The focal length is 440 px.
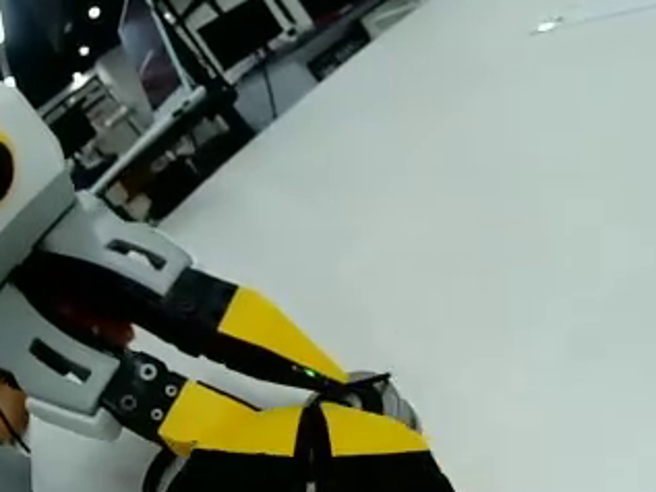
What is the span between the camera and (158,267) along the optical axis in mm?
160

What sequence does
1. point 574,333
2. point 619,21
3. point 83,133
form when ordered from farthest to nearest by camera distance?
1. point 83,133
2. point 619,21
3. point 574,333

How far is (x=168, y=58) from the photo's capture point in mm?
639

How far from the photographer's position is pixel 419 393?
0.498 ft

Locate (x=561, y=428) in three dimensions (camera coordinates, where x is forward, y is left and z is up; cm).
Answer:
(10.9, -6.9, -5.6)

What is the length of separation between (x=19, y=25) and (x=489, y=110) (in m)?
4.18

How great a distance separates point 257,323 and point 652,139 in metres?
0.20

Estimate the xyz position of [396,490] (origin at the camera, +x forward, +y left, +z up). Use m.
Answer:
(0.070, -0.013, -0.045)

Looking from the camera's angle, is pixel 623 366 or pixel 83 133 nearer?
pixel 623 366

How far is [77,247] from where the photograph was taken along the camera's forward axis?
6.03 inches

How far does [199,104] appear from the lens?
67.8 cm

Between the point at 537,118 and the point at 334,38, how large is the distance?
2.02 metres

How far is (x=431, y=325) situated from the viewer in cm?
17.5

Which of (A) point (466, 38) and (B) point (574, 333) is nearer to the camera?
(B) point (574, 333)

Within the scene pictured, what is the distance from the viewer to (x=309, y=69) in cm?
205.7

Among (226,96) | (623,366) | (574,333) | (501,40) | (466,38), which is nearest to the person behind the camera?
(623,366)

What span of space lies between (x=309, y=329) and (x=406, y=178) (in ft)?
0.42

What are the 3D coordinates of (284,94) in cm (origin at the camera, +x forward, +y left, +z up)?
(209.1, 21.6, 75.7)

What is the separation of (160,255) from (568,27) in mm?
396

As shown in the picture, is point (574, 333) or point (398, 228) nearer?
point (574, 333)

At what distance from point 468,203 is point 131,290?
17.0cm

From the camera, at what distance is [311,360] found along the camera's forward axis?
0.483 feet

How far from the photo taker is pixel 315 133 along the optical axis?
50.4 centimetres
